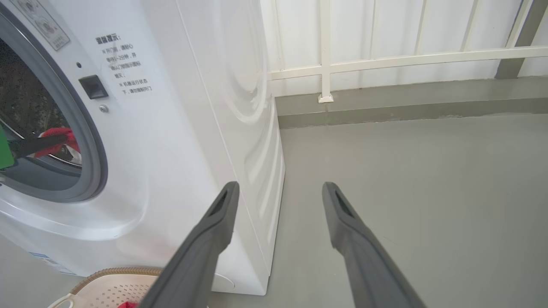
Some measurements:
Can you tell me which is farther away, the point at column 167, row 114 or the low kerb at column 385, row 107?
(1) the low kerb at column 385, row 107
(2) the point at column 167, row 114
(1) the low kerb at column 385, row 107
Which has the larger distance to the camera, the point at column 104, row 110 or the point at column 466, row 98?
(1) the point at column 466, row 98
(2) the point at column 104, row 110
(1) the point at column 466, row 98
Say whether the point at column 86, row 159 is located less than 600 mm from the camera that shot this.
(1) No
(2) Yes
(2) Yes
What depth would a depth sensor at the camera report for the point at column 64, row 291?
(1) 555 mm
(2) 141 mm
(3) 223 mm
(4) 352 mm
(1) 555 mm
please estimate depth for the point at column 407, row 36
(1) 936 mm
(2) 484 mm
(1) 936 mm
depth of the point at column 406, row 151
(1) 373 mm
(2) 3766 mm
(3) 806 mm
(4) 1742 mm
(3) 806 mm
